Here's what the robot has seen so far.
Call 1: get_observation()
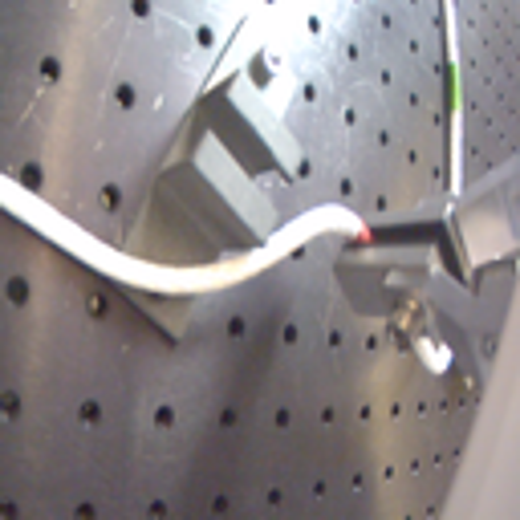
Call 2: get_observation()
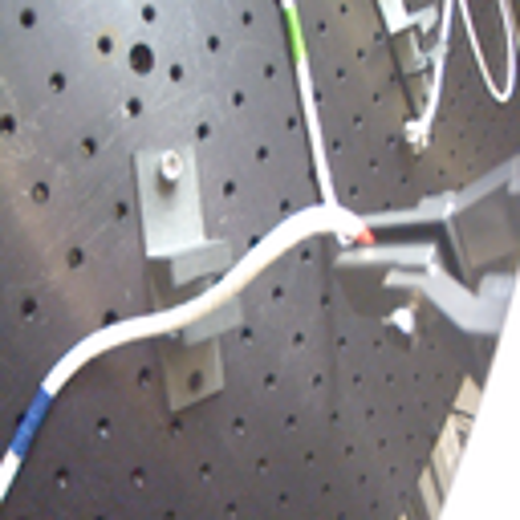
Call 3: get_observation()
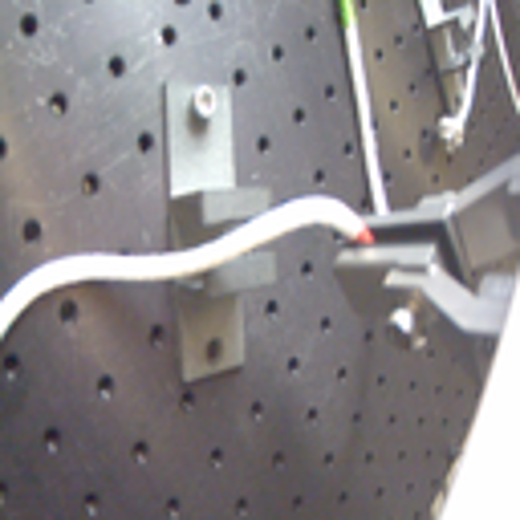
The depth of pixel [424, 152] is 25.8 cm.
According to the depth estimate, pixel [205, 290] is 13.8 cm from the camera.
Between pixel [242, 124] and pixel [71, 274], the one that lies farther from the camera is pixel [242, 124].
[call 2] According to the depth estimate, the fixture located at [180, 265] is 15.6 cm from the camera.
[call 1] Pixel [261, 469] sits 15.2 cm from the camera.
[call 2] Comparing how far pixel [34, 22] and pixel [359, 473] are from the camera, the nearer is pixel [34, 22].
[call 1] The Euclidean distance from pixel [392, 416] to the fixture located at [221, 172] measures 14.4 cm.
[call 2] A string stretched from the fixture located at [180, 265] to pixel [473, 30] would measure 35.7 cm.
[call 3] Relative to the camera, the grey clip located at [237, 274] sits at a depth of 14.2 cm.
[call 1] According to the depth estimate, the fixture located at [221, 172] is 10.9 cm from the camera.
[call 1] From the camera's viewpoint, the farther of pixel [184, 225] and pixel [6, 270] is pixel [184, 225].
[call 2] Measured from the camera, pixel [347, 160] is 24.9 cm away.
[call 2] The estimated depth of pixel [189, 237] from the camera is 18.4 cm.
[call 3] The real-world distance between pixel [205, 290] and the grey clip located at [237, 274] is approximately 1.2 cm.
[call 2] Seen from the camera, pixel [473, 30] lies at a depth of 36.2 cm.
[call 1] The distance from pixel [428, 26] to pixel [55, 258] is 21.7 cm.
